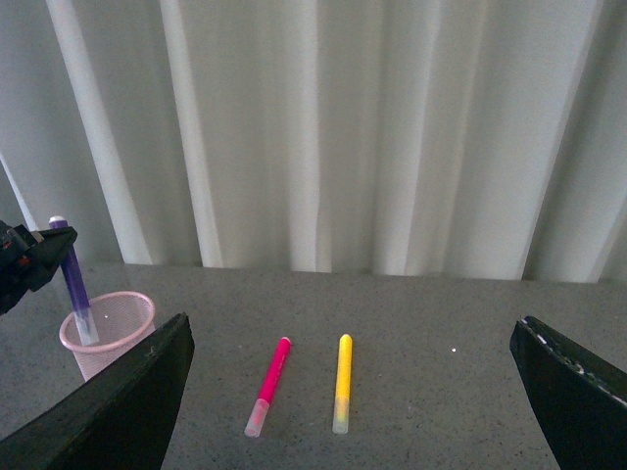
From the lens, pixel (455, 284) is about 62 cm away.
From the lens, pixel (218, 437) is about 39 cm away.
From the lens, pixel (364, 168) is about 60 cm away.
From the lens, pixel (60, 93) is about 58 cm away.
From the lens, pixel (487, 274) is about 64 cm away.
From the lens, pixel (174, 48) is about 48 cm away.
